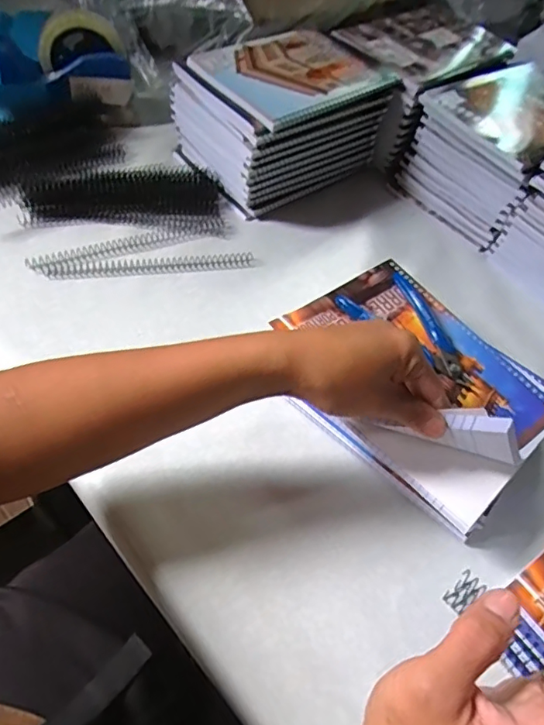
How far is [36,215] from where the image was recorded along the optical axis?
21.58 inches

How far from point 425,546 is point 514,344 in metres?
0.251

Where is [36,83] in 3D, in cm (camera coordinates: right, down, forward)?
(-28.2, -33.4, 61.2)

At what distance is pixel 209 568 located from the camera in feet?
1.197

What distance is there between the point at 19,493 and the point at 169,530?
11.3 cm

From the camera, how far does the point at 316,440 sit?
43.1cm

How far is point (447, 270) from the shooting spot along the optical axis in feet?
1.931

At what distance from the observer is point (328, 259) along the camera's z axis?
57.4 cm

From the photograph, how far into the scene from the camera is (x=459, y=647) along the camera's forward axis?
213 mm

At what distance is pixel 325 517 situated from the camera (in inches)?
15.65

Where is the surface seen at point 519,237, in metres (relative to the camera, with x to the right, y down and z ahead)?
(0.263, -0.133, 0.543)

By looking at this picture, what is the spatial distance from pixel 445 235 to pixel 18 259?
0.474 m

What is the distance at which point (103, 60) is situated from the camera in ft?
2.049

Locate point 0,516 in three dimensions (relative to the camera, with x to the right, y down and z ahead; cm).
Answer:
(-31.9, 18.1, 60.0)

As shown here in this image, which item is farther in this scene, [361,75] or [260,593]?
[361,75]

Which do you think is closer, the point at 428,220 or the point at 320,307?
the point at 320,307

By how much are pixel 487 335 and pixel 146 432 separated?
384 mm

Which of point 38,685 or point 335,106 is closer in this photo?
point 38,685

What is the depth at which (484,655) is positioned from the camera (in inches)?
8.26

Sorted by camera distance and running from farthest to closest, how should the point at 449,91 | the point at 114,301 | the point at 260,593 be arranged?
the point at 449,91
the point at 114,301
the point at 260,593

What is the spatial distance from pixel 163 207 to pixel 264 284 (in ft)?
0.508

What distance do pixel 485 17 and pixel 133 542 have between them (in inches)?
41.68

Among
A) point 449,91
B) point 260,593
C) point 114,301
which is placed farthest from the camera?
point 449,91
